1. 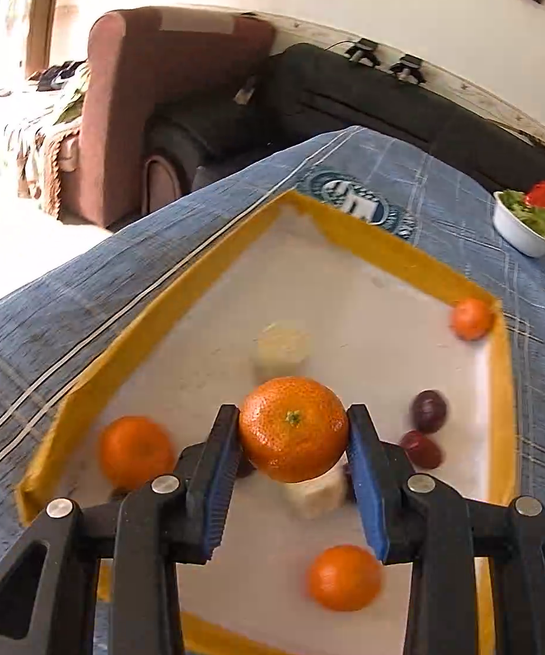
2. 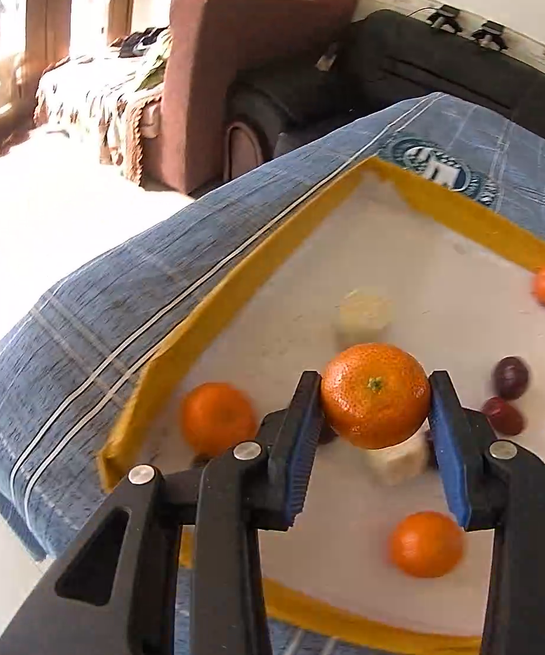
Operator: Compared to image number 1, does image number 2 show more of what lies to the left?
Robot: yes
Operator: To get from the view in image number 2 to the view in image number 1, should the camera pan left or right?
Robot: right
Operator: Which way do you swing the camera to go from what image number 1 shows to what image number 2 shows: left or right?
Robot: left
